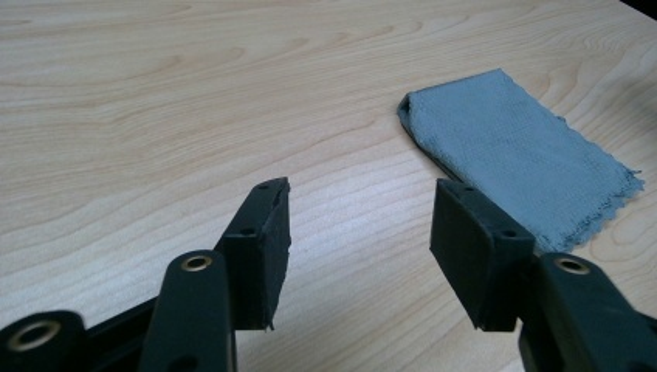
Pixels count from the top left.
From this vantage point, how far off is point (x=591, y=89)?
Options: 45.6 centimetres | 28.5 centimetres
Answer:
28.5 centimetres
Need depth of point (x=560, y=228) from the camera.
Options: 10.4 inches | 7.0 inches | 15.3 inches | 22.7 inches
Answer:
7.0 inches
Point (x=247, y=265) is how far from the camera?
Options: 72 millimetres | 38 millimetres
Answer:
72 millimetres
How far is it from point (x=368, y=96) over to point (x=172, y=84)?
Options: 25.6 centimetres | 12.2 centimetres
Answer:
12.2 centimetres
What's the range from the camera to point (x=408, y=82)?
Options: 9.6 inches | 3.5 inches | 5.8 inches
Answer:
9.6 inches
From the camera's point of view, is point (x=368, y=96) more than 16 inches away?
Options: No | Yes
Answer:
No
